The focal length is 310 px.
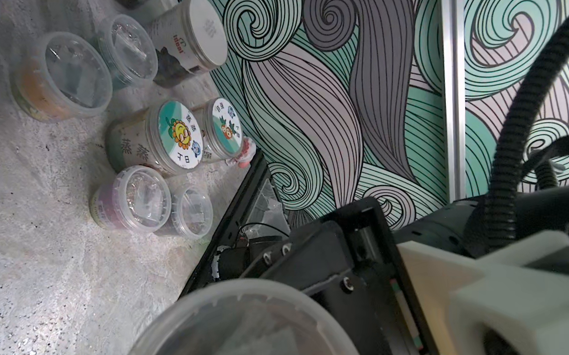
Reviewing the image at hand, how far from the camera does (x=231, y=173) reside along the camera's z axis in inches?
23.61

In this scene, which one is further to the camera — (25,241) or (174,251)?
(174,251)

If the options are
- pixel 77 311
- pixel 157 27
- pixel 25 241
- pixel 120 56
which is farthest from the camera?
pixel 157 27

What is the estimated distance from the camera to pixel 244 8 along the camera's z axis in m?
0.601

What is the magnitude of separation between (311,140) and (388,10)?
0.839 feet

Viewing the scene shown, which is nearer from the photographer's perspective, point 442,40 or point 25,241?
point 25,241

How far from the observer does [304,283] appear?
5.13 inches

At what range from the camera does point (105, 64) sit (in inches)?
12.26

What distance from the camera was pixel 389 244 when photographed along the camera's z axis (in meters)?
0.149

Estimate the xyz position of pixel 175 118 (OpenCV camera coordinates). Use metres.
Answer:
(-0.128, -0.062, 0.359)

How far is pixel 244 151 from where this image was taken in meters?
0.569

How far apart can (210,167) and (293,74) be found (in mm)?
249

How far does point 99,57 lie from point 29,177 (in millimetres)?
128

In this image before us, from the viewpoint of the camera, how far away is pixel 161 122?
339 millimetres

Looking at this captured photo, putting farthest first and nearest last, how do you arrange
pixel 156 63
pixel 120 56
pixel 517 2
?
pixel 517 2 → pixel 156 63 → pixel 120 56

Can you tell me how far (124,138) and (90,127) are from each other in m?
0.041

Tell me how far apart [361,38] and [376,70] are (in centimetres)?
6.0

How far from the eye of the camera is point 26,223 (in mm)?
265

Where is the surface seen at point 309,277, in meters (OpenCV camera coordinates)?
(0.010, 0.041, 0.131)

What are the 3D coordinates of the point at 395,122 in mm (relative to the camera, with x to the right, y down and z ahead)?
(217, -97, 650)

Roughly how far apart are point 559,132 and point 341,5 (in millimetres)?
446

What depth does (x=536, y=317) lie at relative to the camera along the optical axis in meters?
0.065

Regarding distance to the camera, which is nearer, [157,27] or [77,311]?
[77,311]
